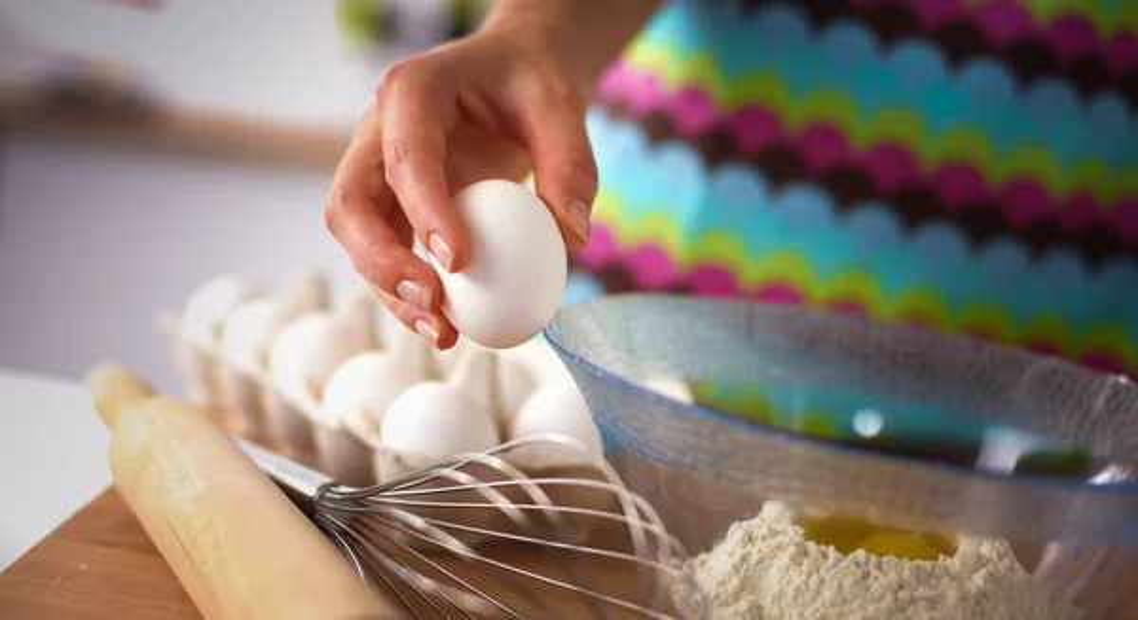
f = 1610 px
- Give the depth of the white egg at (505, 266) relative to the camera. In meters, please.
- ~0.540 m.
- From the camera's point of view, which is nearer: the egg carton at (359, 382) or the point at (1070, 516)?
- The point at (1070, 516).
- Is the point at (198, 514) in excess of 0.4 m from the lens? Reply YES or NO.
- YES.
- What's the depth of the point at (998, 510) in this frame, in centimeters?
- ~46.6 cm.
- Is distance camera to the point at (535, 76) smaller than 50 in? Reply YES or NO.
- YES.
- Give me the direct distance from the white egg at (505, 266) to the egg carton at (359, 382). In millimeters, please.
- ~125 mm.
